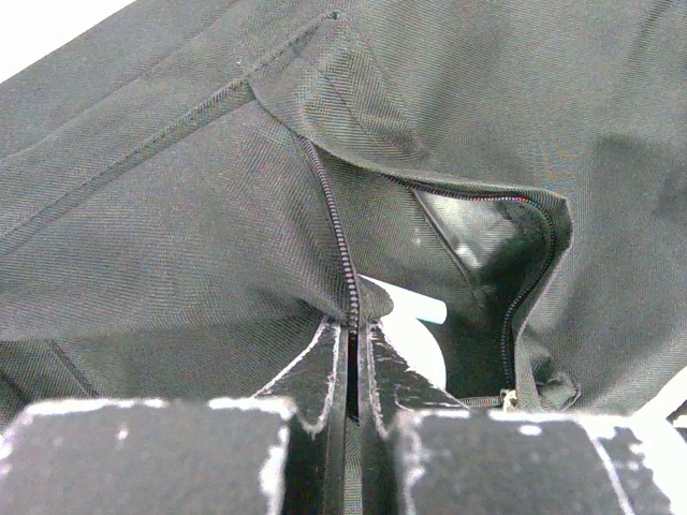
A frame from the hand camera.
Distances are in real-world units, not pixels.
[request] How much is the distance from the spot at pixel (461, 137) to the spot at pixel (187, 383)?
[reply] Around 173 mm.
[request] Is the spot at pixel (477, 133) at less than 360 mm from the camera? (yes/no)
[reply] Yes.
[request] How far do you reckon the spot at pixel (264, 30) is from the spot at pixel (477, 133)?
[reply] Around 110 mm.
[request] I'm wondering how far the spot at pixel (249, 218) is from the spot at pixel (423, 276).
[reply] Around 107 mm.
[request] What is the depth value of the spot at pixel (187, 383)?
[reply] Around 211 mm.
